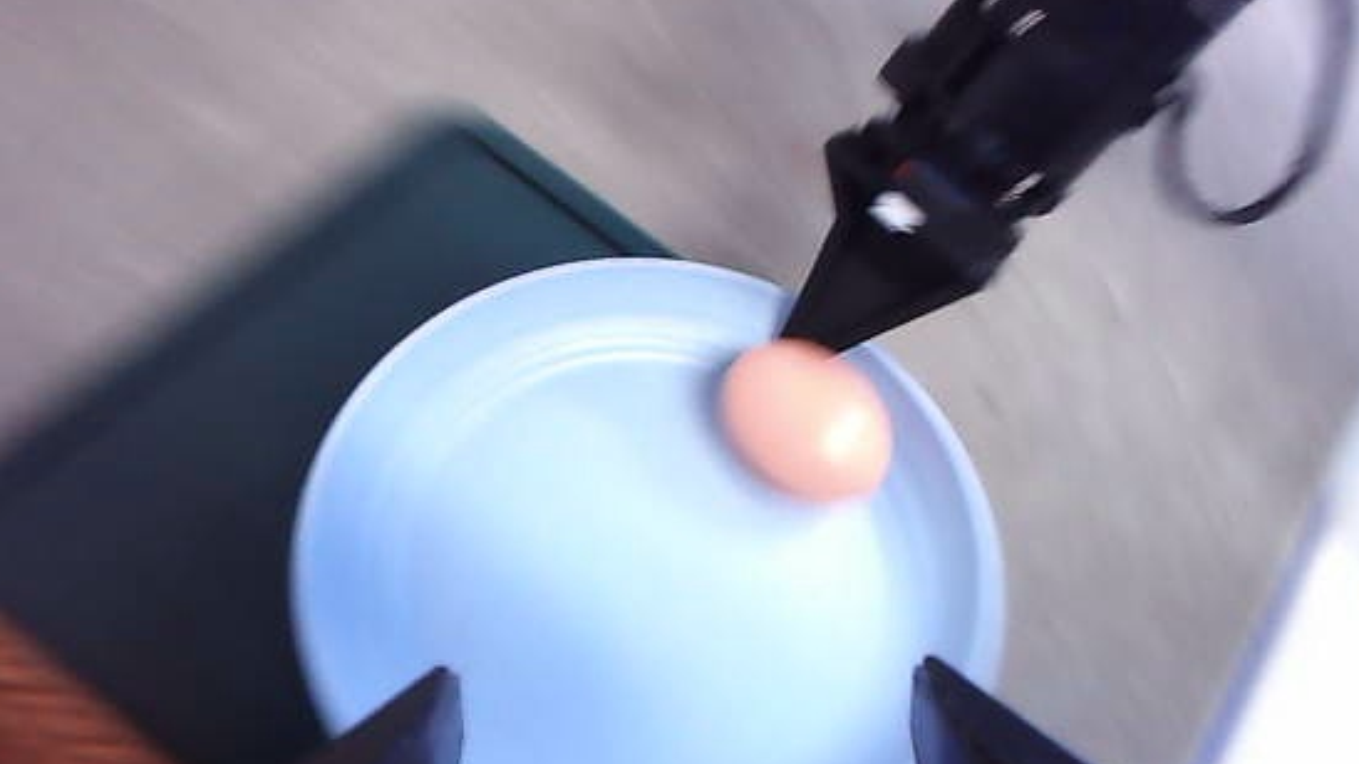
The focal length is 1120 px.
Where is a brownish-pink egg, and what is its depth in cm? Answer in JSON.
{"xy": [807, 420], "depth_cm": 34.1}
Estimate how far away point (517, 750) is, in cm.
31.9
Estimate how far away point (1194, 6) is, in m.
0.295
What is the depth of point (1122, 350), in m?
0.491
